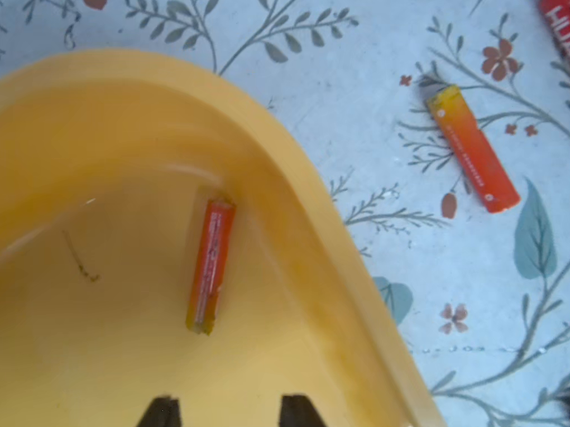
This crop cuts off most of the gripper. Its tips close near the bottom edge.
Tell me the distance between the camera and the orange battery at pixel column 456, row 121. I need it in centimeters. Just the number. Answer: 12.8
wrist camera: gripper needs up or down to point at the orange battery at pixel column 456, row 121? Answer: up
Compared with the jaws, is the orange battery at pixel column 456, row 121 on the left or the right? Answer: right
